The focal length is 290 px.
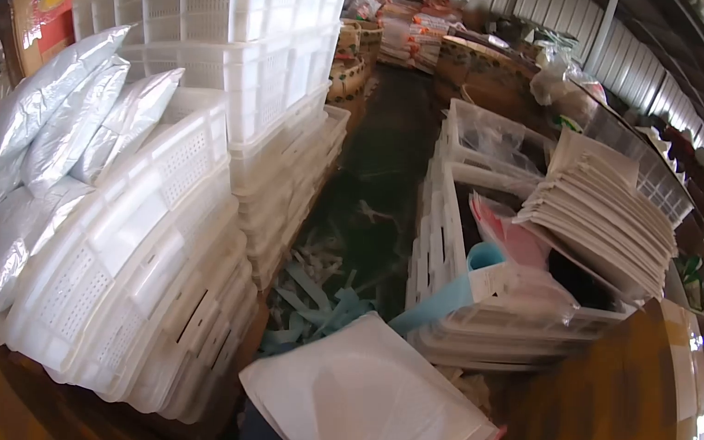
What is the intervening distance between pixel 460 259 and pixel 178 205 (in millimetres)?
442

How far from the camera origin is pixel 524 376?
544mm

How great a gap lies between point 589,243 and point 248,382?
588mm

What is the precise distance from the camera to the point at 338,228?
1.215 metres

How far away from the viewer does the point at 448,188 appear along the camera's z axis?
617mm

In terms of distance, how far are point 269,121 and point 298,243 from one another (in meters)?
0.699

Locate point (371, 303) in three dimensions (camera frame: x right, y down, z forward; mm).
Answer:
(67, 284, 937)

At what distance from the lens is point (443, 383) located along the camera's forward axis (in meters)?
0.323

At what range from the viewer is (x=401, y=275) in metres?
1.057

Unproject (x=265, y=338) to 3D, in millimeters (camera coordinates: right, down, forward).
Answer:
(-272, 364, 799)

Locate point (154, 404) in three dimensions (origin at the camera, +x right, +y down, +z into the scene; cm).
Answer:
(-32.5, 28.8, 30.2)

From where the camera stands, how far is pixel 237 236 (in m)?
0.528

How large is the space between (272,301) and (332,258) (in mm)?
293

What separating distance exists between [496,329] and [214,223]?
1.795ft

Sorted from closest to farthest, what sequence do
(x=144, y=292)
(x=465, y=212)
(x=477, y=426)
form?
(x=477, y=426), (x=144, y=292), (x=465, y=212)

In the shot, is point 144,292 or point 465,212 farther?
point 465,212

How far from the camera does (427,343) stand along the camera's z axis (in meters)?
0.556

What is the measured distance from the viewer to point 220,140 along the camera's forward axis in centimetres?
36.6

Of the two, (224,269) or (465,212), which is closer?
(224,269)

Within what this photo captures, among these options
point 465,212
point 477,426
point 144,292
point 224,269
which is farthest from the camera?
point 465,212

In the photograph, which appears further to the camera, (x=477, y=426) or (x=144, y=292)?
(x=144, y=292)

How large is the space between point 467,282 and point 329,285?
64.2cm

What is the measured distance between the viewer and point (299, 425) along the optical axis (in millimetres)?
274
